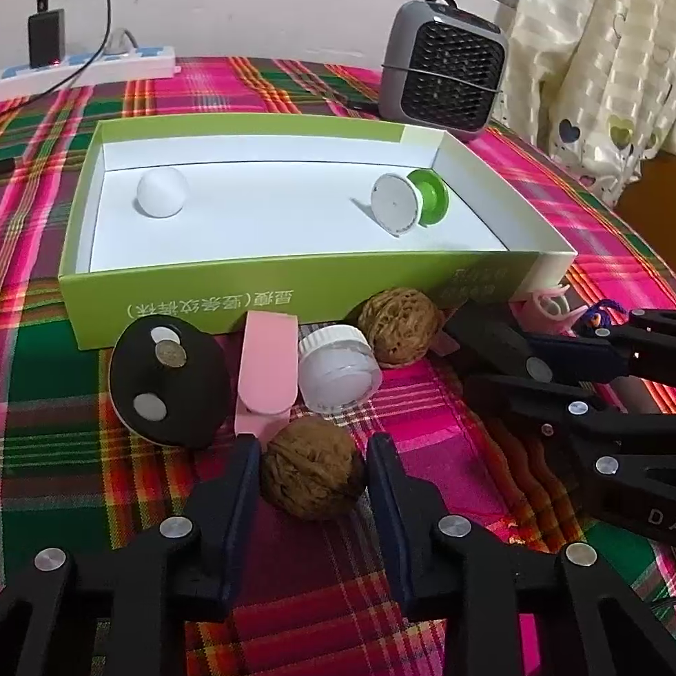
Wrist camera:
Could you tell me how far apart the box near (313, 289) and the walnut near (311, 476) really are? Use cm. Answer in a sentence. A string stretched from the box near (313, 289) to the walnut near (311, 476) would measure 7.1 cm.
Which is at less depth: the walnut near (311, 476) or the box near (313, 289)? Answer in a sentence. Between the box near (313, 289) and the walnut near (311, 476), the nearer to the camera turns out to be the walnut.
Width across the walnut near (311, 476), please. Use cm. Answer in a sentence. Measured across, the walnut near (311, 476) comes to 2.9 cm.
